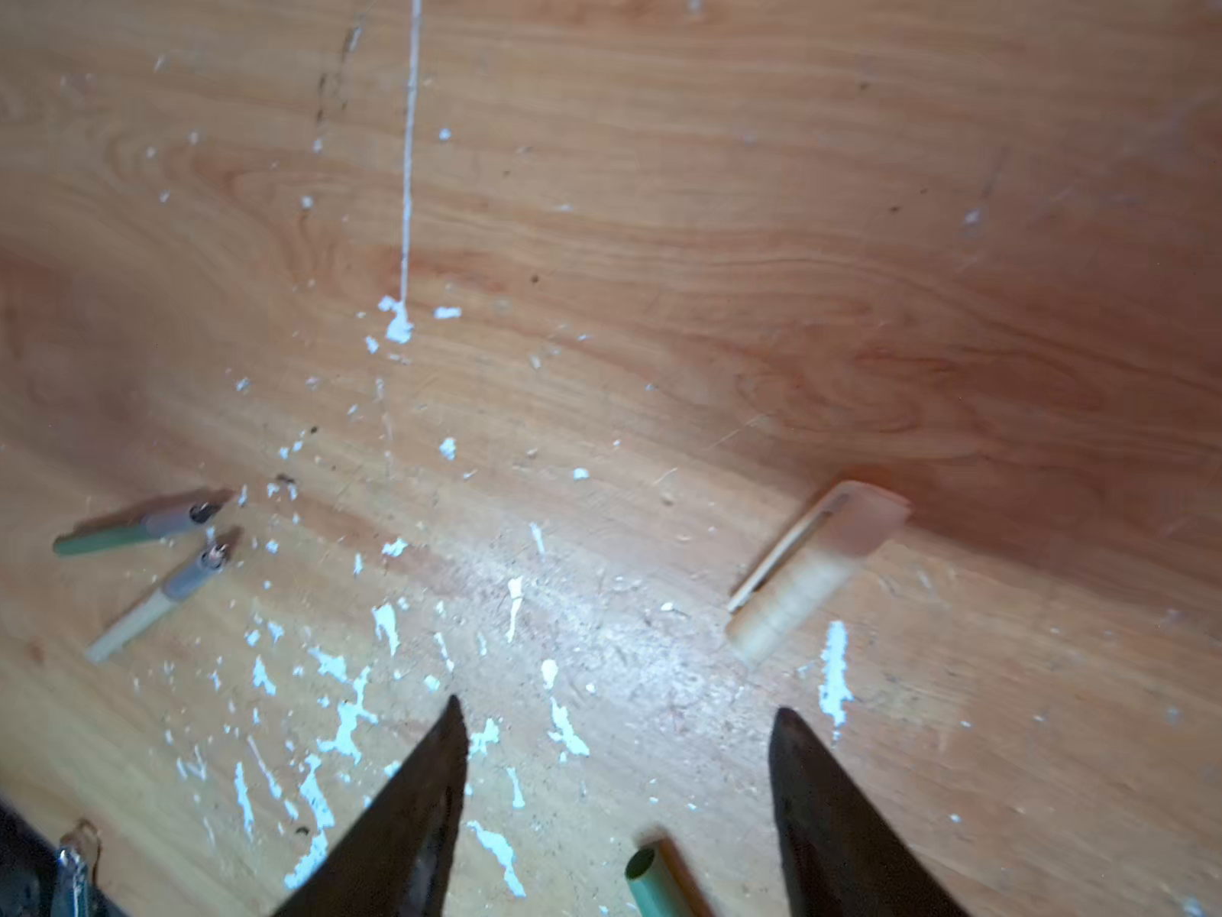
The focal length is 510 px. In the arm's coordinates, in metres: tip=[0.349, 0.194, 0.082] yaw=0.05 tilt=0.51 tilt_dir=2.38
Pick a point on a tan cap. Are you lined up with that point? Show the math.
Tan cap: pixel (815, 556)
Where the gripper would land: (690, 597)
Offset right in the picture ≈ 0.035 m
Offset up in the picture ≈ 0.016 m
Picture right, in the arm's axes = (cos(yaw), sin(yaw)) = (cos(0.05), sin(0.05)) = (0.999, 0.050)
Picture up, in the arm's axes = (-sin(yaw), cos(yaw)) = (-0.050, 0.999)
Move = offset right × picture right + offset up × picture up = 0.035 × (0.999, 0.050) + 0.016 × (-0.050, 0.999) = (0.034, 0.018) m
Goal = tip + move = (0.349, 0.194) + (0.034, 0.018) = (0.383, 0.212) m
Distance to move = √(0.034² + 0.018²) = 0.038 m
Lined up (within 0.02 m)? 0.038 ≥ 0.02, so no
